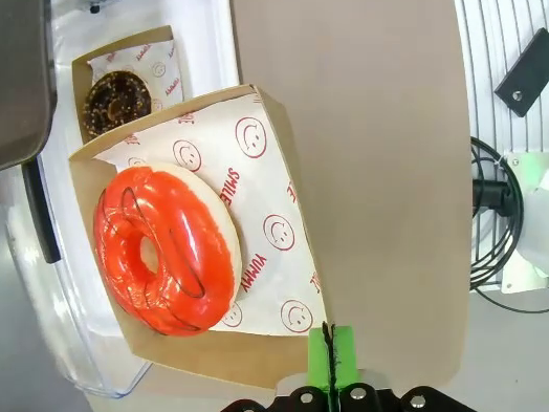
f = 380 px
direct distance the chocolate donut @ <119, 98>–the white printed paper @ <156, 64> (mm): 57
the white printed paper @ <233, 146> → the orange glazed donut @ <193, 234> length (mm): 41
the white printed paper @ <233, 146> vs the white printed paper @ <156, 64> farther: white printed paper @ <156, 64>
